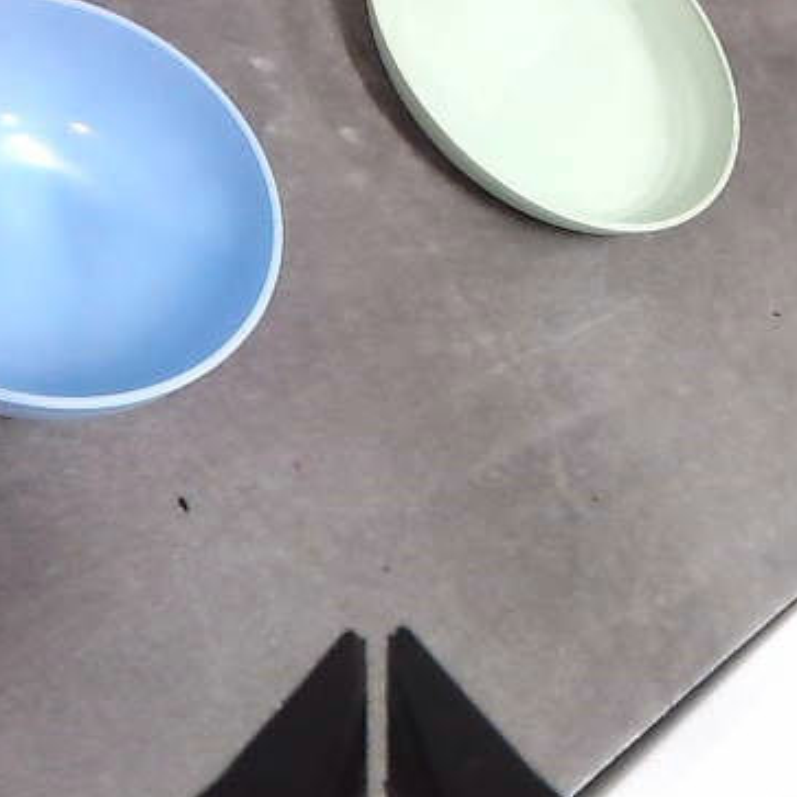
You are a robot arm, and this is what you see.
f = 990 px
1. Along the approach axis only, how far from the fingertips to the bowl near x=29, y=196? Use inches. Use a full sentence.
The along-axis distance from the fingertips to the bowl works out to 9 inches.
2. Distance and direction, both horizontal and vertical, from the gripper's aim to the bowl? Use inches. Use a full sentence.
You point straight at the bowl after moving 5 inches left and 1 inch up.
